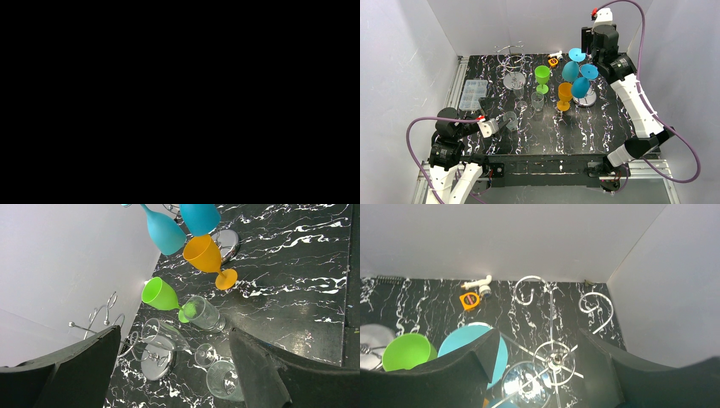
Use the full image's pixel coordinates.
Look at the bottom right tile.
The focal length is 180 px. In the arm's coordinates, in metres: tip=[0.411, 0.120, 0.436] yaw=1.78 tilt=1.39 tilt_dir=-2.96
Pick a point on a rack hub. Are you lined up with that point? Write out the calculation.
Rack hub: at (556, 359)
Going straight down, the gripper lands at: (514, 387)
Error right in the picture ≈ 0.120 m
Error up in the picture ≈ 0.080 m
Picture right, in the arm's axes = (cos(yaw), sin(yaw)) = (cos(1.78), sin(1.78)) = (-0.208, 0.978)
Picture up, in the arm's axes = (-sin(yaw), cos(yaw)) = (-0.978, -0.208)
Move = error right · picture right + error up · picture up = 0.120 · (-0.208, 0.978) + 0.080 · (-0.978, -0.208) = (-0.103, 0.101) m
New position = tip + move = (0.411, 0.120) + (-0.103, 0.101) = (0.308, 0.221) m
Distance to move = √((-0.103)² + 0.101²) = 0.144 m
Lined up (within 0.02 m)? 0.144 ≥ 0.02, so no
